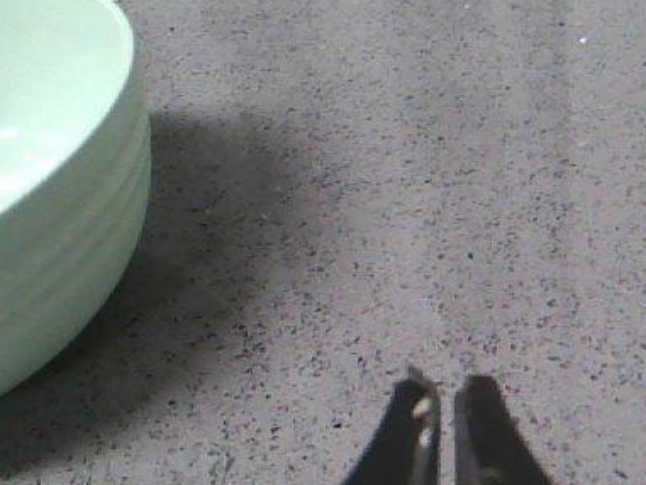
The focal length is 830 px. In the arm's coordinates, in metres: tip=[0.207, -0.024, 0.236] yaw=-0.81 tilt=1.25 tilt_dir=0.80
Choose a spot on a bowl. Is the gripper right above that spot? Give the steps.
Bowl: at (19, 129)
Where the gripper would land: below the picture
Offset right in the picture ≈ -0.186 m
Offset up in the picture ≈ 0.231 m
Picture right, in the arm's axes = (cos(yaw), sin(yaw)) = (cos(-0.81), sin(-0.81)) = (0.689, -0.724)
Picture up, in the arm's axes = (-sin(yaw), cos(yaw)) = (0.724, 0.689)
Move = offset right × picture right + offset up × picture up = -0.186 × (0.689, -0.724) + 0.231 × (0.724, 0.689) = (0.039, 0.294) m
New position = tip + move = (0.207, -0.024) + (0.039, 0.294) = (0.246, 0.270) m
Distance to move = √(0.039² + 0.294²) = 0.297 m
Lined up (within 0.02 m)? 0.297 ≥ 0.02, so no
